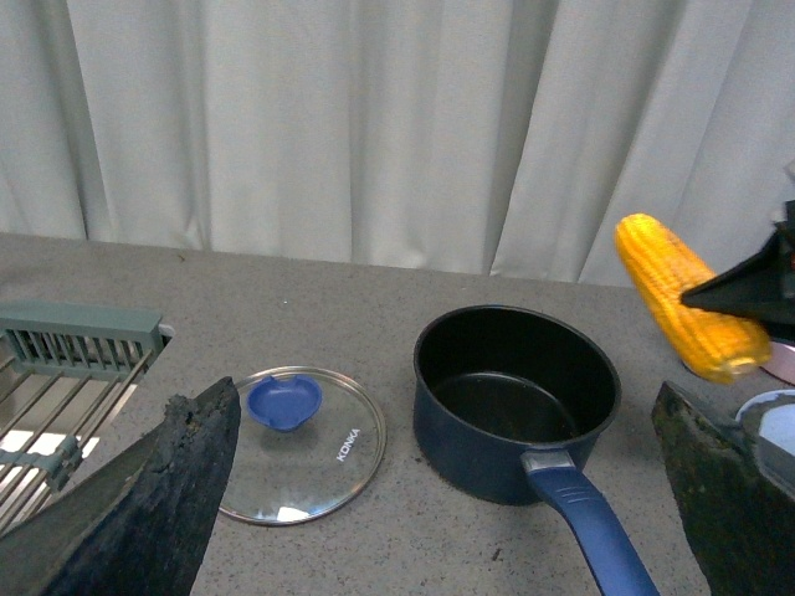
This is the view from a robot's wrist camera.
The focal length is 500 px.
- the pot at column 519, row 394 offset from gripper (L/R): right: 115mm
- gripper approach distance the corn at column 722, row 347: 157mm
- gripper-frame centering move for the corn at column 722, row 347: right: 180mm and down: 97mm
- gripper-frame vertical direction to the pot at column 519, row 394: down
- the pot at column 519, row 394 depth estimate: 504mm
